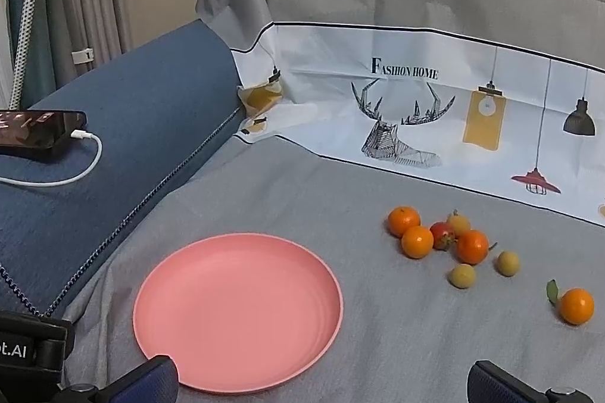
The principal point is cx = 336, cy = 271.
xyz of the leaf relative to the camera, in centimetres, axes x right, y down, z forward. (26.3, 3.9, 46.5)
